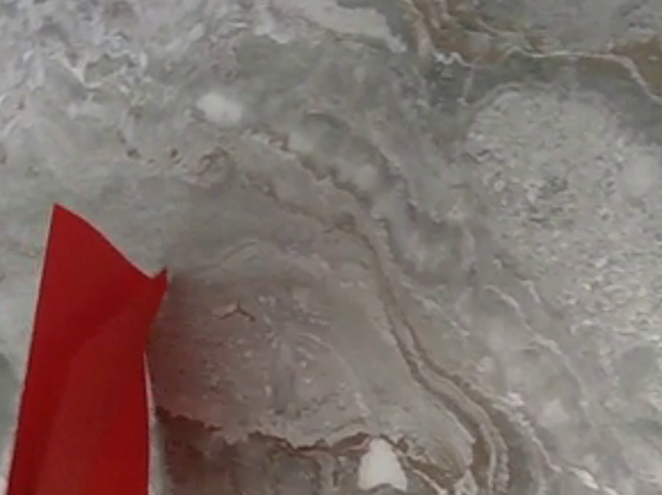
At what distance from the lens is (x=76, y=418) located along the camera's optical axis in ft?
1.006

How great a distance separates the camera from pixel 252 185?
37.4cm

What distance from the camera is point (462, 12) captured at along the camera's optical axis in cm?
31.5

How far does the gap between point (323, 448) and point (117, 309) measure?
94 millimetres

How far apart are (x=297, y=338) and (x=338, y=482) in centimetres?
5.8

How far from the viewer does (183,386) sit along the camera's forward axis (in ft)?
1.252

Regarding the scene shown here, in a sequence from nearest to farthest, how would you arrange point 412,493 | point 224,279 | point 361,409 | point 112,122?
point 412,493 < point 361,409 < point 224,279 < point 112,122

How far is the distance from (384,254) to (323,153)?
0.178 feet

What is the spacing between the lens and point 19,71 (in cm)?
53.6

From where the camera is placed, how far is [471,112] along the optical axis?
304mm

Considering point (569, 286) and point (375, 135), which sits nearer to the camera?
point (569, 286)

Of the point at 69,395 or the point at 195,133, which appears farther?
the point at 195,133

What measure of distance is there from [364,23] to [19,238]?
0.842 ft

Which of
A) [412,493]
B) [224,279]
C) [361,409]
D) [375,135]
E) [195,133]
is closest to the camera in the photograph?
[412,493]

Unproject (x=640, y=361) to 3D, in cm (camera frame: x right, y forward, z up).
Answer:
(8.7, 24.6, -3.2)

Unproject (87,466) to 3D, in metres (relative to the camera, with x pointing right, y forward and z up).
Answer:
(-0.089, 0.319, -0.080)

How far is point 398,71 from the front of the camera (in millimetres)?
330

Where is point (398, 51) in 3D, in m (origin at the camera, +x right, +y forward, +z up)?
(0.024, 0.332, 0.070)

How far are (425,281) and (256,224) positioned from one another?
93 mm

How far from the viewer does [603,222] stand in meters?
0.263

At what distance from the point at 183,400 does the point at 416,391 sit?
126 millimetres

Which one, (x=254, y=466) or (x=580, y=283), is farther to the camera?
(x=254, y=466)

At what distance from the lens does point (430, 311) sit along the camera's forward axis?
29.9 centimetres
